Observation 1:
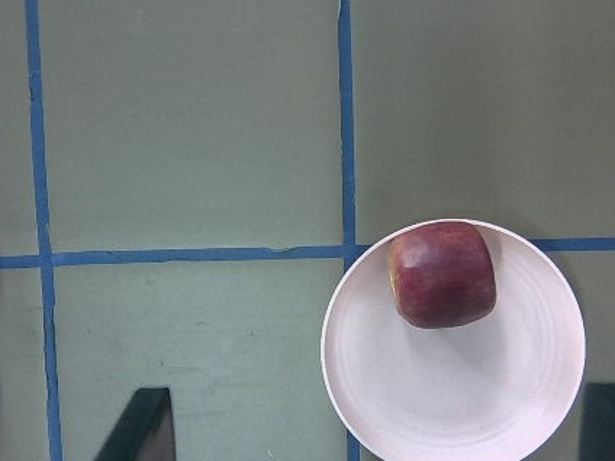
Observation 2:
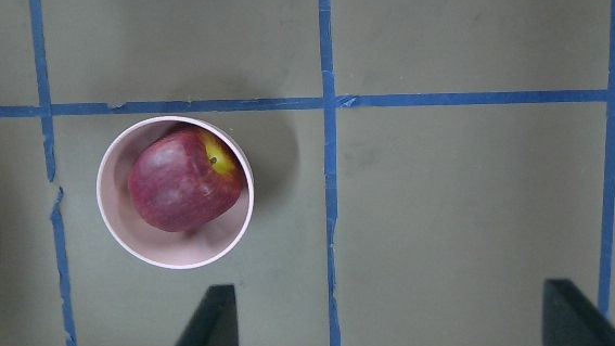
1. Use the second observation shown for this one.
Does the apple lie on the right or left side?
Left
